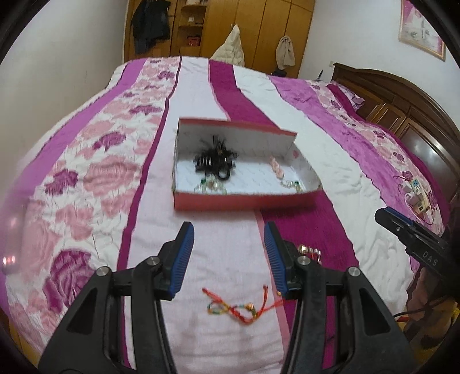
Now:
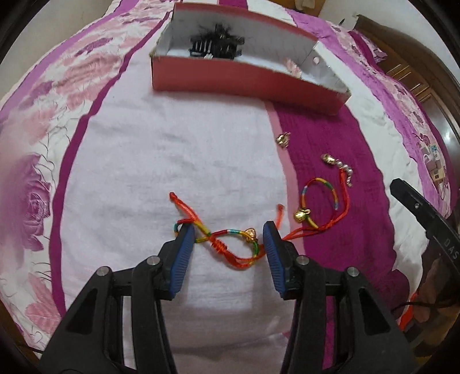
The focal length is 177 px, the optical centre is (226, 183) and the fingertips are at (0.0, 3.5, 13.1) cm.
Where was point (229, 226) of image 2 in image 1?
[238, 303]
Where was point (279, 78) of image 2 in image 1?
[265, 198]
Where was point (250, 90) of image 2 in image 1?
[245, 206]
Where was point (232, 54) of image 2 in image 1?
[228, 169]
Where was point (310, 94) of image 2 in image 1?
[290, 200]
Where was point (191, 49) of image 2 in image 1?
[196, 163]
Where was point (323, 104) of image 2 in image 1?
[300, 203]
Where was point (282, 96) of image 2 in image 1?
[268, 206]
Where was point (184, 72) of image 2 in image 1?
[197, 201]
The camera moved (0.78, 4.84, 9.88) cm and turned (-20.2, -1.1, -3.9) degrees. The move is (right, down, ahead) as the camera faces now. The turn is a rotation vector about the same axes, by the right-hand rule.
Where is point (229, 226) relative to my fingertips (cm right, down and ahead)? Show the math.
In image 1: (238, 303)
Lens distortion: too large to triangulate
Estimated depth ≈ 12.6 cm
Right of the camera = (x - centre x) · depth / focal length = (229 - 226) · 12.6 / 177 = 0.2 cm
Down from the camera = (y - centre y) · depth / focal length = (226 - 183) · 12.6 / 177 = 3.1 cm
From the fingertips = (right, down, depth) - fingertips = (0.2, 3.1, 12.6) - (0.0, 3.5, 13.1) = (0.2, -0.4, -0.5) cm
Would the fingertips close on that exact spot? yes
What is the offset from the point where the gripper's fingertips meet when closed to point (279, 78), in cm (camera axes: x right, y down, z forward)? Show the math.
In image 1: (265, 198)
Lens distortion: too large to triangulate
Estimated depth ≈ 16.8 cm
Right of the camera ≈ 5.9 cm
Down from the camera ≈ -11.7 cm
From the fingertips = (right, down, depth) - fingertips = (5.9, -11.7, 16.8) - (0.0, 3.5, 13.1) = (5.9, -15.2, 3.7) cm
Would the fingertips close on that exact spot? no
